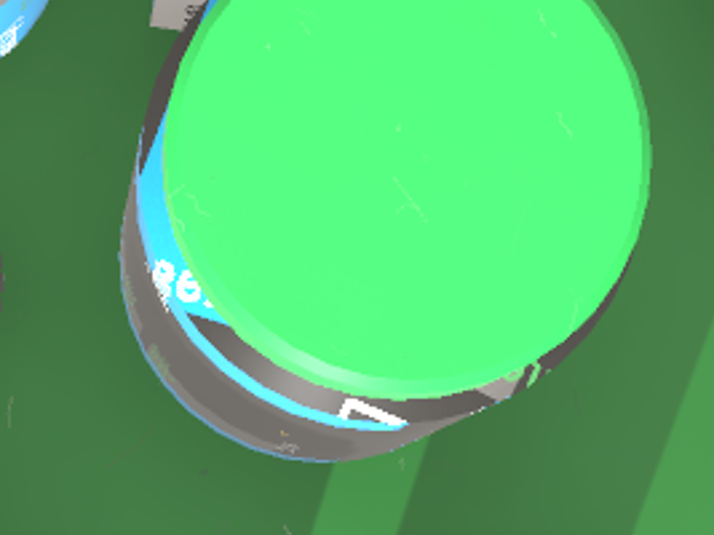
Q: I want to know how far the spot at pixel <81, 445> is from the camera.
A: Roughly 51.7 centimetres.
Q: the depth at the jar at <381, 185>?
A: Roughly 39.9 centimetres.
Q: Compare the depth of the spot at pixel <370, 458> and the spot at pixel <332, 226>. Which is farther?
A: The spot at pixel <370, 458>.
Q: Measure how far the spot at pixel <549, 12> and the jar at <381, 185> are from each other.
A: Roughly 4.1 centimetres.
